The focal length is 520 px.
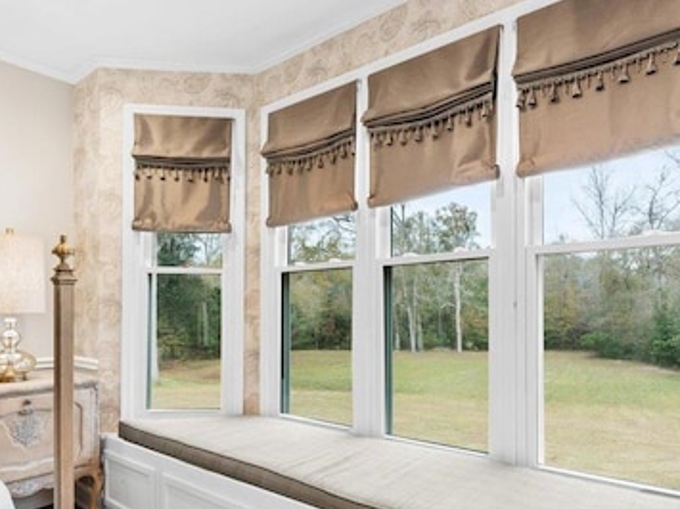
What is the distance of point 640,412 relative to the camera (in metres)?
1.80

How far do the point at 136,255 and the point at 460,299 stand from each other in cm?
189

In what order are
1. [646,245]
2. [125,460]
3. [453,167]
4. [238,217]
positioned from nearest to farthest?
[646,245]
[453,167]
[125,460]
[238,217]

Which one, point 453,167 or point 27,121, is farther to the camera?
point 27,121

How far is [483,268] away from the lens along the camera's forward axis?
7.28 feet

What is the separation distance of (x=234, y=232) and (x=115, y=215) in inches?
26.8

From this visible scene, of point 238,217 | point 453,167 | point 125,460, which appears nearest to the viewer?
point 453,167

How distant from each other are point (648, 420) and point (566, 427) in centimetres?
28

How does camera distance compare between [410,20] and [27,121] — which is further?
[27,121]

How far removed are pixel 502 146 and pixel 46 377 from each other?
2680mm

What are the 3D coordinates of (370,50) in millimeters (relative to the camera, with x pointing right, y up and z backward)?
(149, 971, -2685)

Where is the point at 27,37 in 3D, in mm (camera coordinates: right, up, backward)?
(-1666, 1138, -2971)

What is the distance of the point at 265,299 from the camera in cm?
298

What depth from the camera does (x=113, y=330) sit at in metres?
2.99

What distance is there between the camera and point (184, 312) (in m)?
3.11

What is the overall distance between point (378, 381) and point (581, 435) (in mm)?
931

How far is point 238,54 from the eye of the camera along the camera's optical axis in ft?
10.2

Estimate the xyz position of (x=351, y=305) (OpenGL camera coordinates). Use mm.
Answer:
(59, -271, -2678)

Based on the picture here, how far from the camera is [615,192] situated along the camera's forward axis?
192cm

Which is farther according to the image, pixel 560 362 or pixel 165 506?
pixel 165 506

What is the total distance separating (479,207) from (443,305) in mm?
451

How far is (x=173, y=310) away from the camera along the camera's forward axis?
311cm

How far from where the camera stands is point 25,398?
98.7 inches
